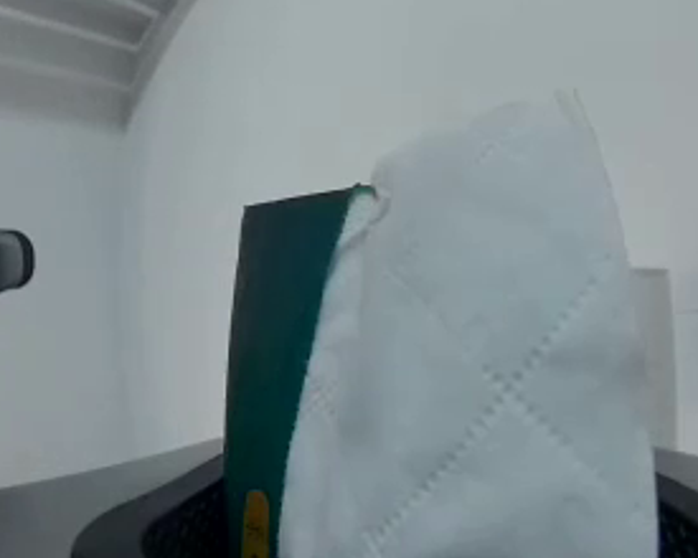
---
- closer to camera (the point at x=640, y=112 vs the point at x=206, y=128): point at x=640, y=112
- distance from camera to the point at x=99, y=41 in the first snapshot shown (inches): 45.1
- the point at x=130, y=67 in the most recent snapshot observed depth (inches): 50.4
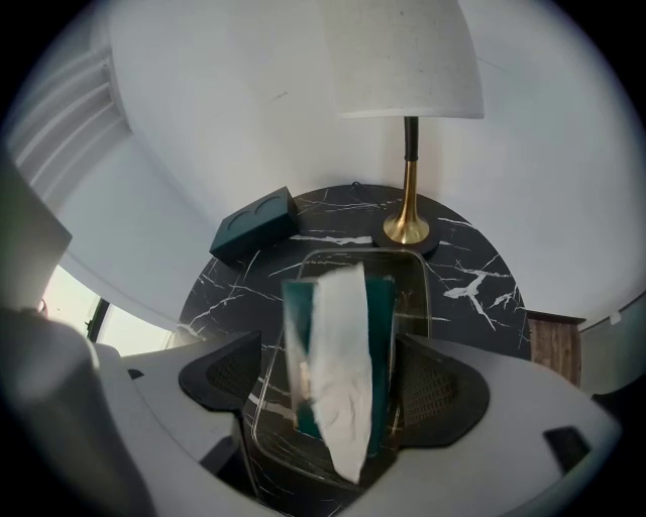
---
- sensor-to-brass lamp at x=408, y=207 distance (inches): 9.1
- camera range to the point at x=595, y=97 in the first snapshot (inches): 17.5
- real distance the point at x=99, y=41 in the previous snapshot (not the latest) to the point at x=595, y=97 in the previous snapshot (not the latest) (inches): 61.2
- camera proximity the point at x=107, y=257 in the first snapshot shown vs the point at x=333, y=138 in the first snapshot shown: point at x=333, y=138 in the first snapshot shown
